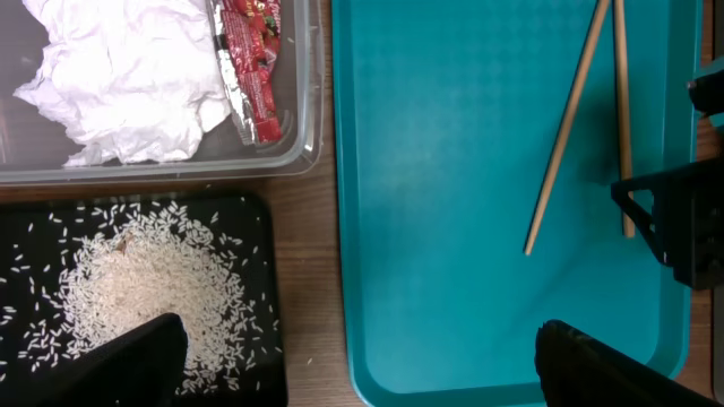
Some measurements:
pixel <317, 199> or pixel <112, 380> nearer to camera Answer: pixel <112, 380>
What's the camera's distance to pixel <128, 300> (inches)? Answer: approx. 11.5 in
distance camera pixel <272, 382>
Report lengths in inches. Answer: approx. 12.5 in
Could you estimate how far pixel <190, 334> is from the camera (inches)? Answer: approx. 12.0 in
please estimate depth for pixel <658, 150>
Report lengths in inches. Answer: approx. 12.6 in
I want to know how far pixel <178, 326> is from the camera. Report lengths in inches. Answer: approx. 3.7 in
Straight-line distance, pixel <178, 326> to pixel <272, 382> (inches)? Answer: approx. 10.1 in
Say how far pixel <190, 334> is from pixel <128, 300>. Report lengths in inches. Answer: approx. 2.2 in
